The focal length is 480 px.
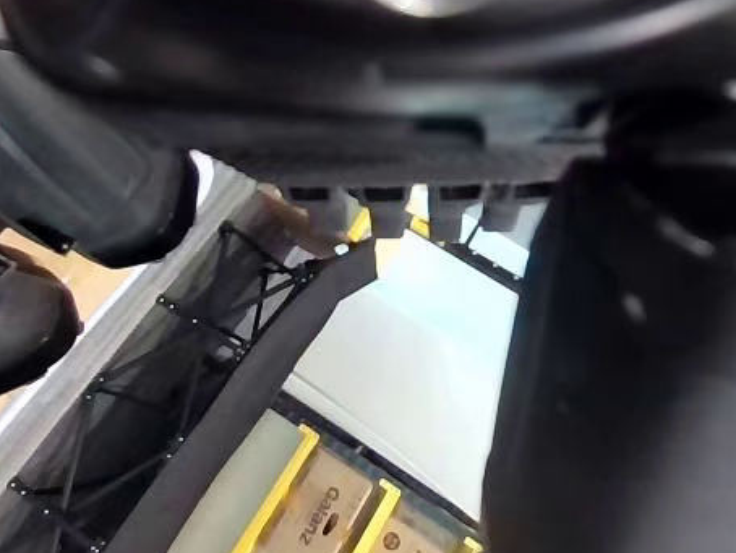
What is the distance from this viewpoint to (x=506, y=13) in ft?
0.140

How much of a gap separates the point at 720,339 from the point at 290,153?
0.164 ft

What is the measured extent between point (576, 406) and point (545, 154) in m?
0.030

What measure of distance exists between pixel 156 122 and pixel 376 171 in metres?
0.028

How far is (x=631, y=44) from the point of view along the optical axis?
0.042m

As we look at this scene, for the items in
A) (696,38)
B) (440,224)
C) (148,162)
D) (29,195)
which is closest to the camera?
(696,38)

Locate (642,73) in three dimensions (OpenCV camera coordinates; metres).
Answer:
(0.026, -0.019, 0.045)

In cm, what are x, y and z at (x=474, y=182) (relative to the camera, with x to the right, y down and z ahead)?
(1.7, -1.4, 7.7)

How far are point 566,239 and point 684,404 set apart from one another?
0.060ft

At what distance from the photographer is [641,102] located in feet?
0.157

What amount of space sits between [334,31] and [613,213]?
1.22 inches

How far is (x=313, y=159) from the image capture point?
6.5cm

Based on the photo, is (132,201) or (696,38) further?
(132,201)

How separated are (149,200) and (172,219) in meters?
0.050

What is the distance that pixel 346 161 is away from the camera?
0.213 feet

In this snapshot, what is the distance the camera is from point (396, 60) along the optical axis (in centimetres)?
4.6

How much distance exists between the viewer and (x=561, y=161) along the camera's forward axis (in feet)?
0.199

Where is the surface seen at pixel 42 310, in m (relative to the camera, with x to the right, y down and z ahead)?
(-0.276, 0.031, 0.454)

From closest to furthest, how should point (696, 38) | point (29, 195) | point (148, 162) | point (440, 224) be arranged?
point (696, 38) → point (440, 224) → point (29, 195) → point (148, 162)

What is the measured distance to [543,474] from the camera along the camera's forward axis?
0.052 meters

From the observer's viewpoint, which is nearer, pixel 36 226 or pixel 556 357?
pixel 556 357

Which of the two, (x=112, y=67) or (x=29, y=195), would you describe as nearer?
(x=112, y=67)

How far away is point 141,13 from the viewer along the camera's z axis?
0.046 m
